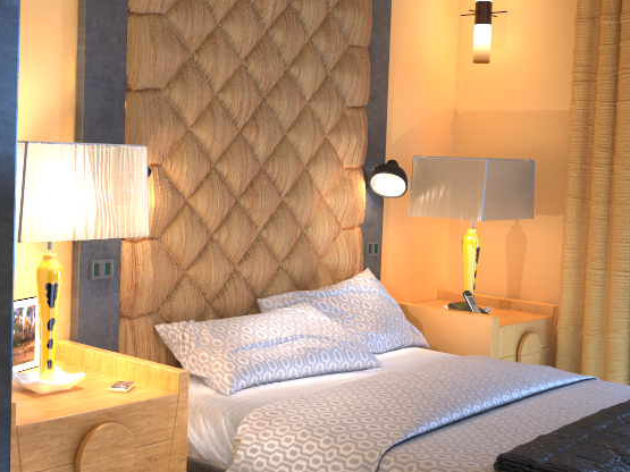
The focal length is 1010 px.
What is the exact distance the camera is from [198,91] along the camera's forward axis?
4.02 meters

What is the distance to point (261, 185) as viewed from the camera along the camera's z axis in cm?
437

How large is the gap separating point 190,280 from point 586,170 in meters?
2.11

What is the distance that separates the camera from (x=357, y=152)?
4.86 meters

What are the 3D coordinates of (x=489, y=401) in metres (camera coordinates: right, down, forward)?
(0.61, 0.58, 3.60)

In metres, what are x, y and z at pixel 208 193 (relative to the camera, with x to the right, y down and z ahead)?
(-0.44, -0.18, 4.12)

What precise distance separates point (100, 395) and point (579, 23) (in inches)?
121

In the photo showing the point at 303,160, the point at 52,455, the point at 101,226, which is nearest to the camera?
the point at 52,455

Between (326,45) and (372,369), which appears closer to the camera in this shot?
(372,369)

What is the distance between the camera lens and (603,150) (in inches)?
193

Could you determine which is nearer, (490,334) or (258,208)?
(258,208)

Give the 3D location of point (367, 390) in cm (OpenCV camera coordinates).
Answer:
(18, 54, 357)

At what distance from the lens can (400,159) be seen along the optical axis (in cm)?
531

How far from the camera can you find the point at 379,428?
3228 mm

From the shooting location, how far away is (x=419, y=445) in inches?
123

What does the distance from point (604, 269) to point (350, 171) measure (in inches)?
51.5

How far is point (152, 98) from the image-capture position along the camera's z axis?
3.86 meters

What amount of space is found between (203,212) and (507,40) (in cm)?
220

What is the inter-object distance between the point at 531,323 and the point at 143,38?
2453mm

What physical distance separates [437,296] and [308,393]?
2.19 metres

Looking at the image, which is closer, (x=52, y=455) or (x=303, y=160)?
(x=52, y=455)

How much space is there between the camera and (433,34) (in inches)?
215

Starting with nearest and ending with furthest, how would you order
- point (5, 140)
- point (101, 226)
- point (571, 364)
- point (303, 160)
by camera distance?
point (5, 140) < point (101, 226) < point (303, 160) < point (571, 364)
